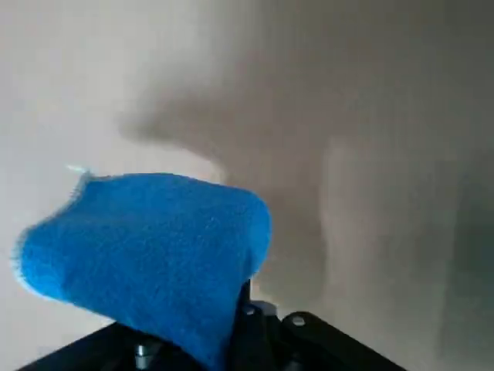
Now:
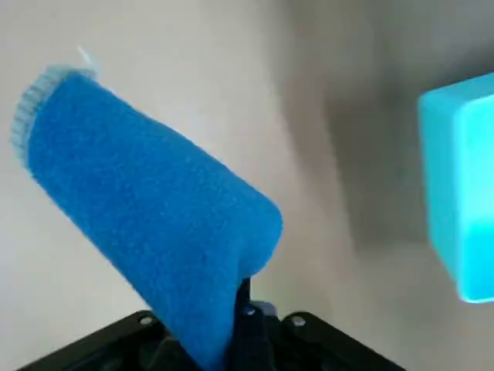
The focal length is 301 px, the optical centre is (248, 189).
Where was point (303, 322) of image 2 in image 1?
on the gripper
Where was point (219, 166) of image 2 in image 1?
moved
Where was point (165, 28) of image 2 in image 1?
[180, 21]
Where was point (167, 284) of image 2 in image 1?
moved
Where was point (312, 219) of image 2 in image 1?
[390, 330]
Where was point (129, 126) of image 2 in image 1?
moved
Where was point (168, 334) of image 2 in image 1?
on the gripper
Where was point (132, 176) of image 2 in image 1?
moved
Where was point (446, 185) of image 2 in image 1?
out of view
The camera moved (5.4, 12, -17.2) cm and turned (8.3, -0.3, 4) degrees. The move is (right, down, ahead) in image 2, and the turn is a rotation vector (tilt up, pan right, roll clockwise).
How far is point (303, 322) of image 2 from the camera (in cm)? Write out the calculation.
Match in image 1: it moves with the camera, so can't triangulate
Depth ≈ 10.1 cm
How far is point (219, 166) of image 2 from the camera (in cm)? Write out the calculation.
Match in image 1: it moved, so can't triangulate
Depth ≈ 15.2 cm
